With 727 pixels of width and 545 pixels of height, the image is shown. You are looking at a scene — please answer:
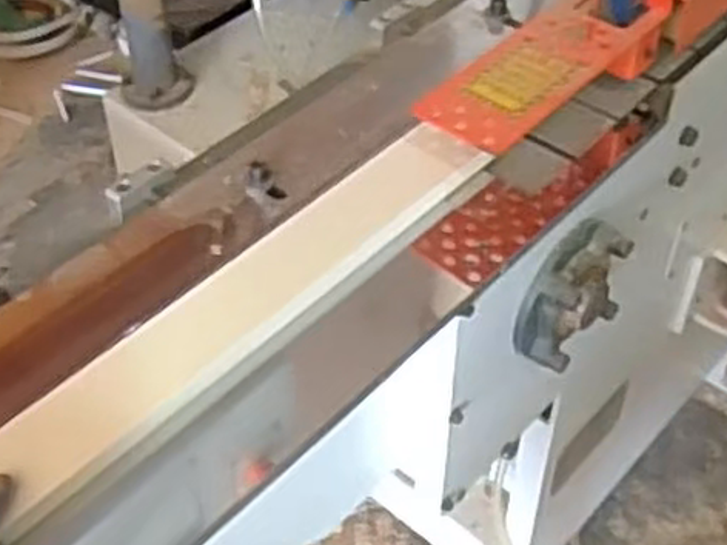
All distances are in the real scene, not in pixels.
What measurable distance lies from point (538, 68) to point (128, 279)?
1.125 ft

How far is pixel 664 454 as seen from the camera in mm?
1645

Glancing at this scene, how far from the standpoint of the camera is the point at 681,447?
1664 mm

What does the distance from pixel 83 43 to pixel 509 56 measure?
1906 mm

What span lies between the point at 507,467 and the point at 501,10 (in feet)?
1.853

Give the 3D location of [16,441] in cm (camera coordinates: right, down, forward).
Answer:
(-19.6, 9.4, 59.1)

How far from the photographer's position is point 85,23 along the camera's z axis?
8.241 ft

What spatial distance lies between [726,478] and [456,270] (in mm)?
991

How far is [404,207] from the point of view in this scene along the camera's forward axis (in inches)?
30.09

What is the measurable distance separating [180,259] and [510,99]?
26.4 cm

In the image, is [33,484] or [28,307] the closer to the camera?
[33,484]

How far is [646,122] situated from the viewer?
2.870 ft

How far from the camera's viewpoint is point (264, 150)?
78.9cm

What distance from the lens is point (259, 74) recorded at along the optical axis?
1443 mm

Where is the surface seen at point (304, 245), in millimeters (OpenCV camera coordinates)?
(-41, -19, 723)

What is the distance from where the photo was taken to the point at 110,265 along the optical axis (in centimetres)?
70.4

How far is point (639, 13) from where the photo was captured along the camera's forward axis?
83.3 centimetres

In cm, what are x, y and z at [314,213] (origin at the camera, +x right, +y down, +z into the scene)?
(-3.4, -4.2, 73.9)
